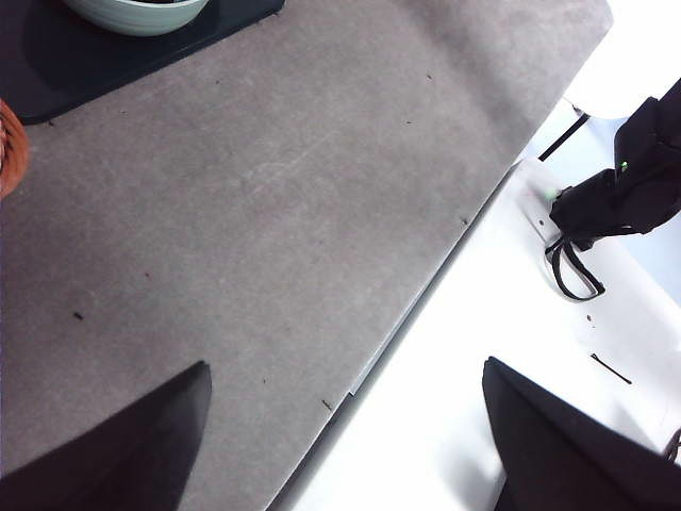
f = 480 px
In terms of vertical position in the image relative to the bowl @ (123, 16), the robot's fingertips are further down.
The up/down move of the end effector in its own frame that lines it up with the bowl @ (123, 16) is 0.105 metres up.
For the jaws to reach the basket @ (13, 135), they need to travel 0.157 metres to the left, 0.045 metres up and 0.126 metres forward.
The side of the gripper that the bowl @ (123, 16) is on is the left.
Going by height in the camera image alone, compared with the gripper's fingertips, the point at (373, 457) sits lower.
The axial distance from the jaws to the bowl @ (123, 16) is 0.226 metres.
